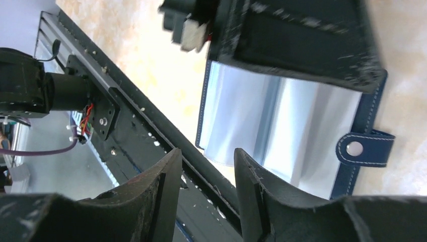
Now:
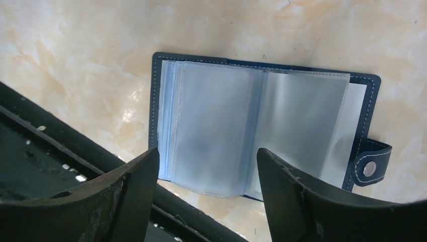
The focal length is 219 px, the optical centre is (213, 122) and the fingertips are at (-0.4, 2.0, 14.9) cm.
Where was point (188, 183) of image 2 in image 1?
[221, 160]
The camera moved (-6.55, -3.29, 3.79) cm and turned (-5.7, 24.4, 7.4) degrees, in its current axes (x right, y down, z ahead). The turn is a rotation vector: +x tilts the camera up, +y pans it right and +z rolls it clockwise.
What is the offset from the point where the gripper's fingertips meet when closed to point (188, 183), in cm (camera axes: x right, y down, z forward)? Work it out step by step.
Same point in image 1: (221, 160)
Lens distortion: small
With the camera's turn undone = (221, 160) rotated by (5.7, -24.4, -7.4) degrees = (128, 145)
Shift in x = 128 − 188 = -60 px
Pixels from centre = 128 − 213 = -85 px
Depth = (focal length × move right − pixels from centre × move ahead) ÷ shift = (219 × (-6.55) − (-85) × 3.79) ÷ (-60) = (-1434.45 − (-322.15)) ÷ (-60) = -1112.3 ÷ (-60) = 18.5 cm
Right of the camera = (x − centre x) × depth ÷ focal length = (188 − 213) × 18.5 ÷ 219 = -2.1 cm
Down from the camera = (y − centre y) × depth ÷ focal length = (183 − 122) × 18.5 ÷ 219 = 5.2 cm
Offset = (right, down, depth) − fingertips = (-2.1, 5.2, 18.5) − (-0.4, 2.0, 14.9) = (-1.7, 3.2, 3.6) cm
Between the fingers? no
